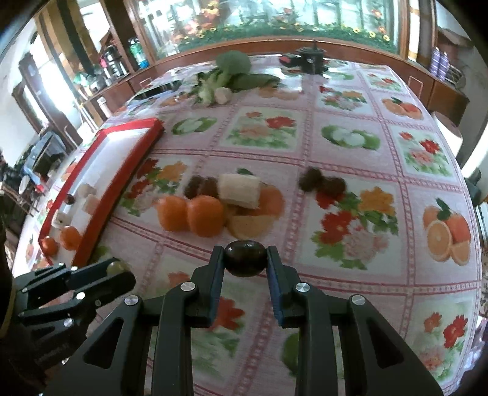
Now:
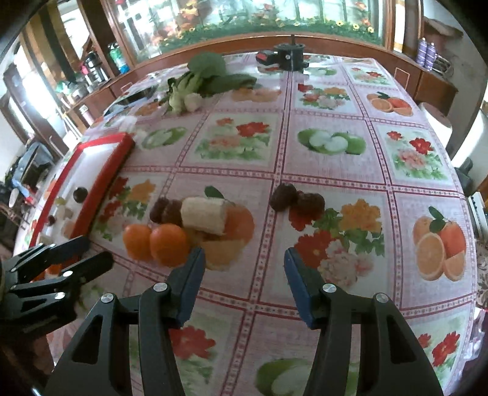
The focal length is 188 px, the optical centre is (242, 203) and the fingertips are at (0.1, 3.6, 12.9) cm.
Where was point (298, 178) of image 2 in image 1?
[322, 165]
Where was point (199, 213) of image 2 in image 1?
[236, 186]
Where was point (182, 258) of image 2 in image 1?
[217, 230]
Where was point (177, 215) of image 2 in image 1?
[212, 190]
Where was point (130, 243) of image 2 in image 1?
[165, 213]
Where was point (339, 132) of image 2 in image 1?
[357, 130]
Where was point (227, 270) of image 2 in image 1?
[259, 241]
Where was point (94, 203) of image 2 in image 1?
[120, 182]
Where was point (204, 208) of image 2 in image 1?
[242, 182]
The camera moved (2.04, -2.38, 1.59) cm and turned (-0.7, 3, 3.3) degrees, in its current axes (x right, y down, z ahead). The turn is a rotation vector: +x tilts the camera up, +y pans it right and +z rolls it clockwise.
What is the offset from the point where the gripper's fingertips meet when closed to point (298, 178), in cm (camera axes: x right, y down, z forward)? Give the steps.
In image 1: (322, 165)
Lens distortion: too large to triangulate
Estimated depth: about 17.9 cm
Right of the camera: about 5.5 cm
Down from the camera: about -2.5 cm
Offset = (right, down, depth) - fingertips = (5.5, -2.5, 17.9) - (0.1, 3.6, 12.9) = (5.4, -6.1, 5.0) cm
Would the fingertips close on that exact spot? no
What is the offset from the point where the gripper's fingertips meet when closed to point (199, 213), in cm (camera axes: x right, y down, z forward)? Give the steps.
In image 1: (236, 186)
Lens distortion: small
Without the rotation = (236, 186) rotated by (0.7, -3, -3.3) degrees = (225, 184)
Shift in y = 184 - 213 = -29 px
Pixels from centre = 184 - 203 = -19 px
Depth = (focal length * move down - pixels from centre * move ahead) / shift = (188 * (-2.38) - (-19) * 1.59) / (-29) = (-447.44 - (-30.21)) / (-29) = -417.23 / (-29) = 14.4 cm
Right of the camera = (x - centre x) * depth / focal length = (199 - 242) * 14.4 / 188 = -3.3 cm
Down from the camera = (y - centre y) * depth / focal length = (213 - 203) * 14.4 / 188 = 0.8 cm
Offset = (right, down, depth) - fingertips = (-3.3, 0.8, 14.4) - (0.1, 3.6, 12.9) = (-3.4, -2.8, 1.5) cm
Would the fingertips close on that exact spot? no
